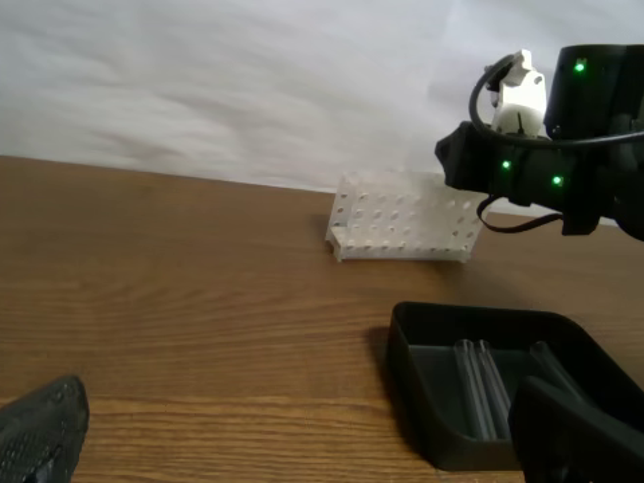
100 centimeters — is the spot at (627, 285) closer than that to the camera?
A: No B: Yes
B
Compute the depth of the white rack at (397, 220) in camera coordinates.
A: 25.8 centimeters B: 50.1 centimeters
B
Estimate depth: the spot at (318, 248).
A: 172.2 centimeters B: 313.6 centimeters C: 94.5 centimeters D: 51.9 centimeters
D
Where along the depth axis is the spot at (318, 42), counting from the camera?
A: 6.5 centimeters B: 55.0 centimeters C: 13.2 centimeters D: 27.0 centimeters
B
From this vantage point, how far off is the spot at (251, 452)?
A: 171.7 centimeters B: 27.7 centimeters C: 50.9 centimeters D: 93.5 centimeters
B
Find out if the spot at (357, 403) is farther than 20 centimeters from the camera
A: No B: Yes
B
What depth does the camera see the spot at (39, 364) at?
A: 16.9 centimeters B: 29.5 centimeters
B
Estimate depth: the spot at (158, 250).
A: 44.5 centimeters B: 26.1 centimeters C: 15.3 centimeters D: 76.0 centimeters
A
